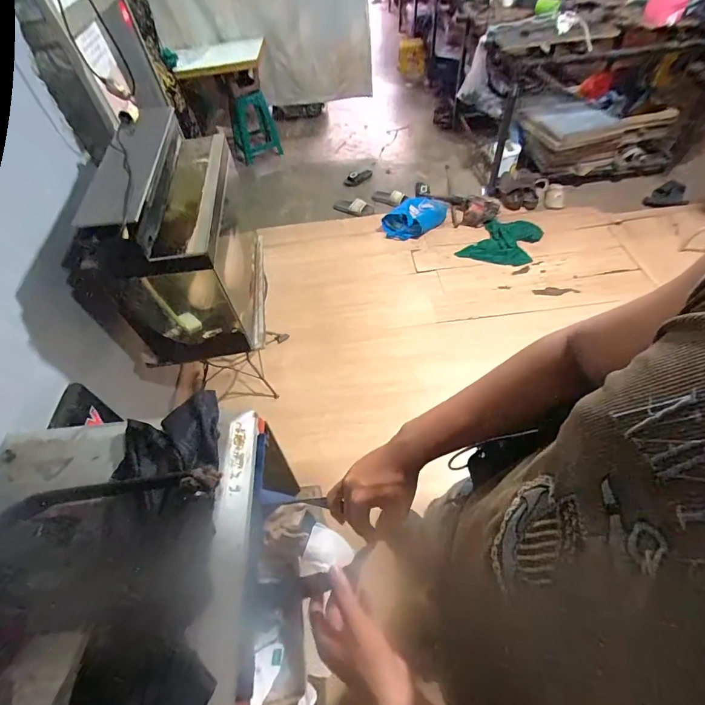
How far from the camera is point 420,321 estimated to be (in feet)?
7.029

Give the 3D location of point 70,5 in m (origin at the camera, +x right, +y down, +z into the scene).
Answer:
(-0.794, -0.978, 1.087)

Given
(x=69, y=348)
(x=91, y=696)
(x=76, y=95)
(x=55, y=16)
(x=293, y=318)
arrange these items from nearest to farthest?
(x=91, y=696), (x=55, y=16), (x=76, y=95), (x=69, y=348), (x=293, y=318)

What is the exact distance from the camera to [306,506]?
3.577 feet

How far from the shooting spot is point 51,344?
5.056ft

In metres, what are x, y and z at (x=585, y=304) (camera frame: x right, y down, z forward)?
(1.289, -0.266, 2.136)

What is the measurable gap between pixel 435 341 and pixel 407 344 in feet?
0.476

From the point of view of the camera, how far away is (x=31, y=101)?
1.104 metres

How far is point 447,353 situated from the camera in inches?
77.58

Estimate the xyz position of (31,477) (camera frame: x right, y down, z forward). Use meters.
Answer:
(-0.445, 0.173, 0.534)

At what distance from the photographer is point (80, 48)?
1164 millimetres

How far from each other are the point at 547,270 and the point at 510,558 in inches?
90.52

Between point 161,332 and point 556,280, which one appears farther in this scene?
point 556,280

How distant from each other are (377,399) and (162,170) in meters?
1.192

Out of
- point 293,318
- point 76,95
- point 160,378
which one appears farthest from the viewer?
point 293,318

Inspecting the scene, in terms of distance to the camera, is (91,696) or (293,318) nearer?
(91,696)

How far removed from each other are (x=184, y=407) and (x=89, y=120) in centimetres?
135.6

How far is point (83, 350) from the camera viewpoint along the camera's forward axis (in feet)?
5.310

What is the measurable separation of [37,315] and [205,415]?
4.574 feet

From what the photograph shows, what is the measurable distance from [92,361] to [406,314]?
1521 millimetres

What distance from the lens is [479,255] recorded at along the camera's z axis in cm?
237.5

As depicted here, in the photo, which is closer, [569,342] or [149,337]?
[569,342]

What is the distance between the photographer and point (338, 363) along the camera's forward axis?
2.009m
